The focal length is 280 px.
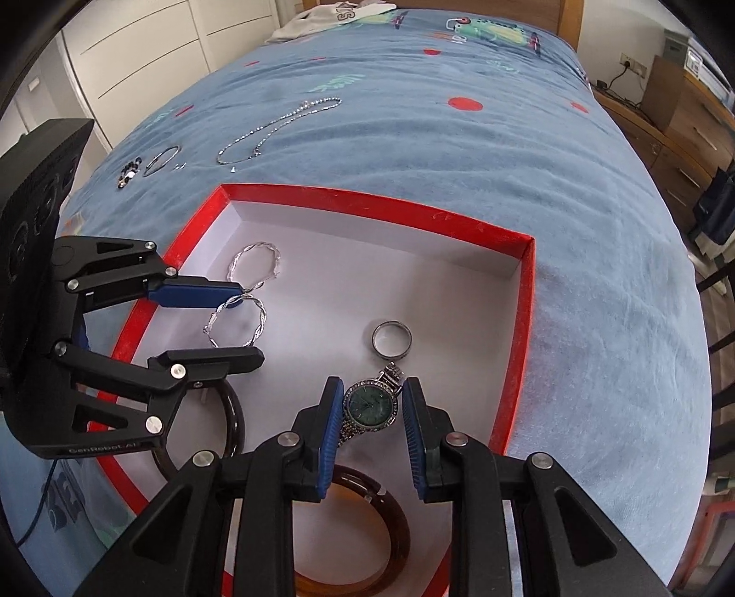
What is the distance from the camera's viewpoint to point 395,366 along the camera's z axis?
132 mm

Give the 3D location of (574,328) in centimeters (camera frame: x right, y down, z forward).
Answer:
(10.9, 0.8, 12.6)

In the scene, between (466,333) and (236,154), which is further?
(236,154)

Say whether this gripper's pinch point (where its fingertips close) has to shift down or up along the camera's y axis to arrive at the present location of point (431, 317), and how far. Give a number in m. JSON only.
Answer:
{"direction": "up", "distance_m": 0.034}

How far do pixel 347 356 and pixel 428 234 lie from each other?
2.95 inches

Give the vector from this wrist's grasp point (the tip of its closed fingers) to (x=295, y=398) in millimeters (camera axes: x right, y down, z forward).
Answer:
(-40, 6, 2)

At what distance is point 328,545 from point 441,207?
8.10 inches

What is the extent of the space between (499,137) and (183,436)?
0.349 metres

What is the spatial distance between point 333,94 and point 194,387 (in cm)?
38.4

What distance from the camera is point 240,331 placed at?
0.151 meters

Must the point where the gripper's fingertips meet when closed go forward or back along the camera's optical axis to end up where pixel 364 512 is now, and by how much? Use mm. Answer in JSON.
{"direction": "back", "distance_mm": 26}

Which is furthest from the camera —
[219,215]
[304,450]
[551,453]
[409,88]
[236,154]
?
[409,88]

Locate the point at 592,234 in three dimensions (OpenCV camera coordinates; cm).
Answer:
(16.1, -5.8, 15.7)

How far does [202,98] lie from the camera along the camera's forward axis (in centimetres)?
39.7

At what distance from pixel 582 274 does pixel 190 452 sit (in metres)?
0.258

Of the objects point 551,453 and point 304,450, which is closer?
point 304,450

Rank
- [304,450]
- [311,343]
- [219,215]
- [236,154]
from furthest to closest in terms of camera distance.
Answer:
[236,154], [219,215], [311,343], [304,450]

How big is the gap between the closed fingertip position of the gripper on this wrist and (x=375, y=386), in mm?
10

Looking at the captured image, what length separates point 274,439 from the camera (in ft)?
0.251

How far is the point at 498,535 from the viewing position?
4.2 centimetres

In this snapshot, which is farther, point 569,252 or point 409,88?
point 409,88

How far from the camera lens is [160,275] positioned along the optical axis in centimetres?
12.3

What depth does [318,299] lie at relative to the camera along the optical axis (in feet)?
0.502

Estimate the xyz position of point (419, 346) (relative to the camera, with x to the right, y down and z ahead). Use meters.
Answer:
(0.022, 0.016, 0.135)

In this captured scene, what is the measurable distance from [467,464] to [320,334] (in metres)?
0.099

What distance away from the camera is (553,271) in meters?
0.145

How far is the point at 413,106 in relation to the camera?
0.262m
